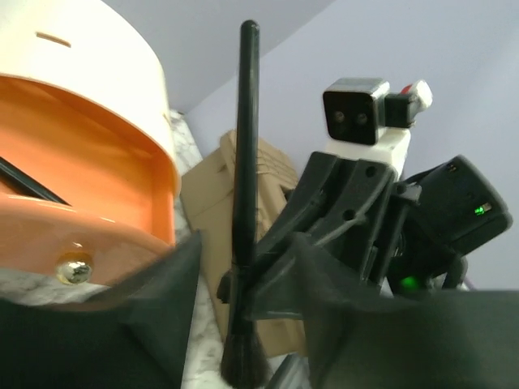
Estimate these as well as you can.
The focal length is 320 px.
> distance camera the brush handle seen at (246, 177)
Report lengths in millimeters.
138 mm
> Need to know how long the brush handle seen at (246, 177) is before moving on. Report lengths in millimeters.
113 mm
